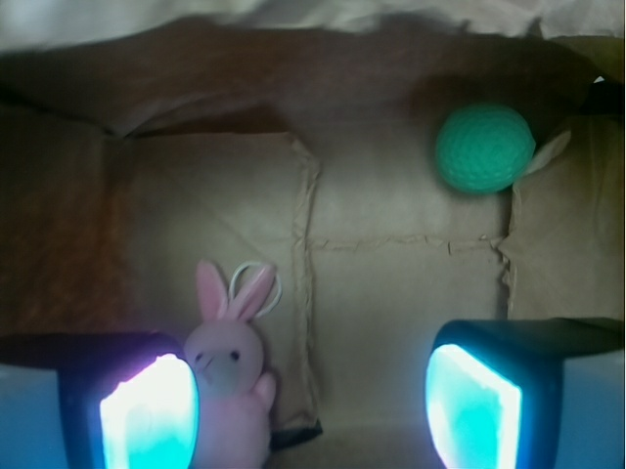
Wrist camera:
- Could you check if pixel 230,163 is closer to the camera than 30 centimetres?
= Yes.
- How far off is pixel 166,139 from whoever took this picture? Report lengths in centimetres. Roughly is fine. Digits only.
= 16
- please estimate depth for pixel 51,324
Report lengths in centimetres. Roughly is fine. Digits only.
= 13
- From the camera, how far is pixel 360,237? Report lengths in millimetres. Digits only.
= 167
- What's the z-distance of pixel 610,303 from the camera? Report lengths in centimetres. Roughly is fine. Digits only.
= 15
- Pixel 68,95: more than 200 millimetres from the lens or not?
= No.
